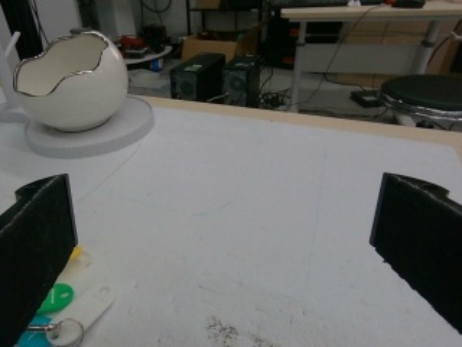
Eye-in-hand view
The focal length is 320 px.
How wide is the white bowl, so I know how far to open the claw?
A. 5.7 centimetres
B. 12.6 centimetres

B. 12.6 centimetres

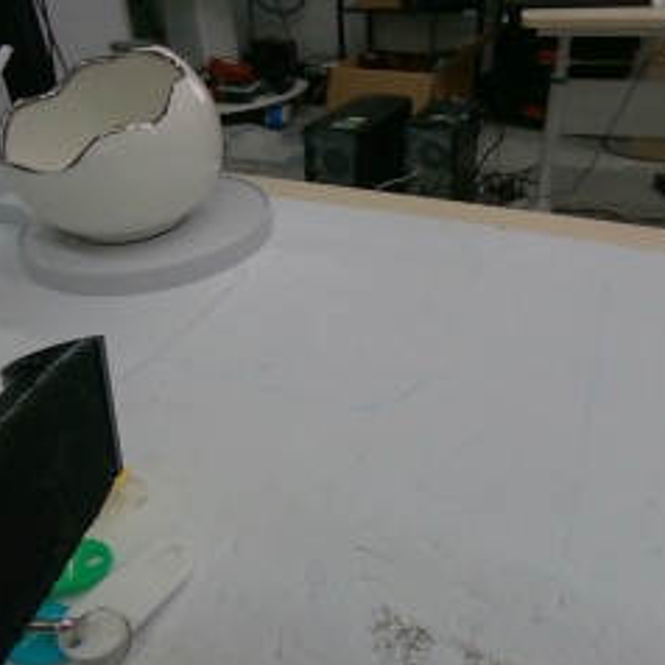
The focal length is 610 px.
How wide is the white eggshell-shaped bowl, so I know how far to open the claw?
A. 8.8 centimetres
B. 12.5 centimetres
C. 6.3 centimetres

B. 12.5 centimetres

